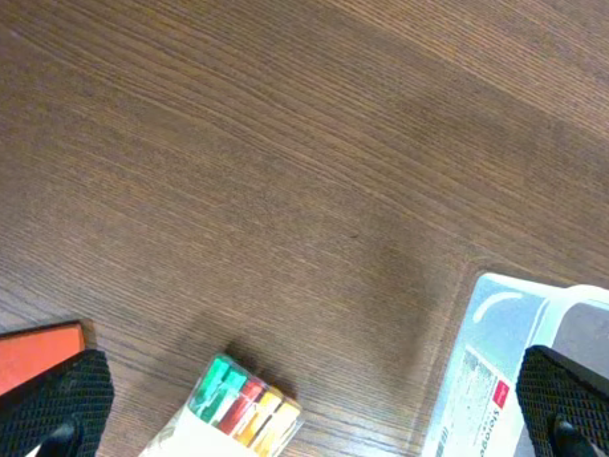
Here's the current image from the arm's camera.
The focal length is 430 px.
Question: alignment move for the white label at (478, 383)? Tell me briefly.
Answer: 9.3 cm right and 12.1 cm down.

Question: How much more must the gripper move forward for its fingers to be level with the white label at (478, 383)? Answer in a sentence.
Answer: I'd say 10.9 cm.

